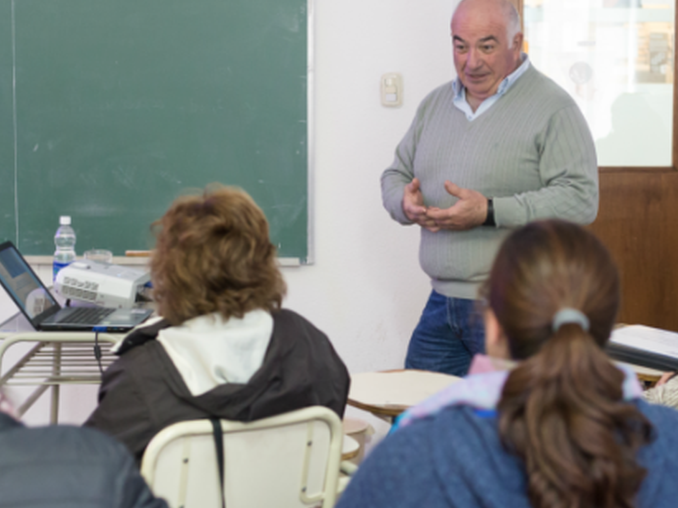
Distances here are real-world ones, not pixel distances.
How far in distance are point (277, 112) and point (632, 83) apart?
4.35 ft

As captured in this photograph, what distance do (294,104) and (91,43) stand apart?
2.50 ft

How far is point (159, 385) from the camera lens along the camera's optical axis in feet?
6.36

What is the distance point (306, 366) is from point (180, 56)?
2.46m

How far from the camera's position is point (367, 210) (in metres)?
4.28

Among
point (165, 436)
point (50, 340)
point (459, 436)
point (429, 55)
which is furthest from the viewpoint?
point (429, 55)

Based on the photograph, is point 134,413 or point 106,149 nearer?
point 134,413

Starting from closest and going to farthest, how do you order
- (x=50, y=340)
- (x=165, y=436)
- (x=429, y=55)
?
(x=165, y=436) < (x=50, y=340) < (x=429, y=55)

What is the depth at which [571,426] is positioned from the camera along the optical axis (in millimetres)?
1178

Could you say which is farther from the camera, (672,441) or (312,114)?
(312,114)

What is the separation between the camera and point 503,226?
319cm

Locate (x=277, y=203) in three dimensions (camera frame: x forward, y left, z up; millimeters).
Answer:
(4274, 226, 187)

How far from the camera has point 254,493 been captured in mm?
1966

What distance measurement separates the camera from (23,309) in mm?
3145

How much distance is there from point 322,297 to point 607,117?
1272mm

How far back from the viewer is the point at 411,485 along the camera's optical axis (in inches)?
49.0

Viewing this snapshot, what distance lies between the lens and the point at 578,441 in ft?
3.84

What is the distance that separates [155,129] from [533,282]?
312 centimetres

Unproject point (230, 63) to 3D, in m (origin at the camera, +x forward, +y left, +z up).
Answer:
(4.22, 0.40, 0.70)

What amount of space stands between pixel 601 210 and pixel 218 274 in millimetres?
2518

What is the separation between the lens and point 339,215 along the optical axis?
169 inches

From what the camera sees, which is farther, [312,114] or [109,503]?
[312,114]

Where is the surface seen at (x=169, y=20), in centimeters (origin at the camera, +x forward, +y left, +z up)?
(422, 61, 85)
